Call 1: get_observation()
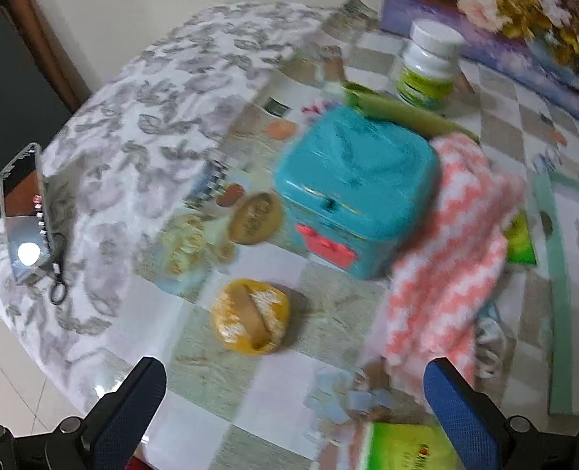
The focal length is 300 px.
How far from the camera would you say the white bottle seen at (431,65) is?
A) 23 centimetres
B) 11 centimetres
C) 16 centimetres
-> A
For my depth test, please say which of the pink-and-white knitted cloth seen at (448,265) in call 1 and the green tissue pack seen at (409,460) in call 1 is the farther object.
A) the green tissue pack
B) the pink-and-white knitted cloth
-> B
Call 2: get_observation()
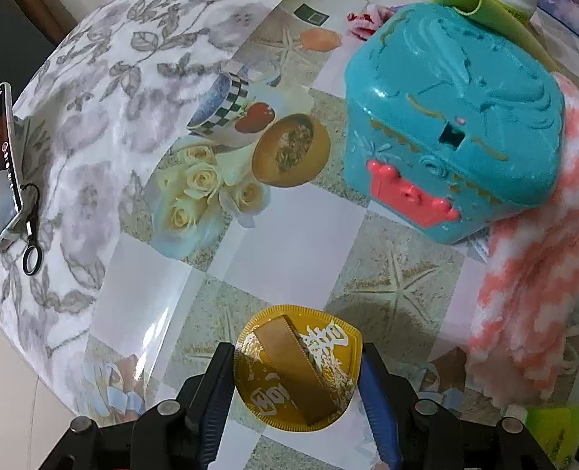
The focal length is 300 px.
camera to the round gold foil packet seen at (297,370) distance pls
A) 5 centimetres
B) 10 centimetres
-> B
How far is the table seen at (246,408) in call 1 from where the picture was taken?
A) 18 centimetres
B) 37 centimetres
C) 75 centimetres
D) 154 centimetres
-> A
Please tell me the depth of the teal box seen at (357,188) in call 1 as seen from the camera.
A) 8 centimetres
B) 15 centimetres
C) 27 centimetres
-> B
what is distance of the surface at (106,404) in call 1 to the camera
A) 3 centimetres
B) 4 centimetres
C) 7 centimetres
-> C
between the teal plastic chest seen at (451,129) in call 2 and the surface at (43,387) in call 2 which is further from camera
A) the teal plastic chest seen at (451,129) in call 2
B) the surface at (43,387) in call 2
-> B
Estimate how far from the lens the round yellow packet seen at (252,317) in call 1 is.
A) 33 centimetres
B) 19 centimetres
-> B
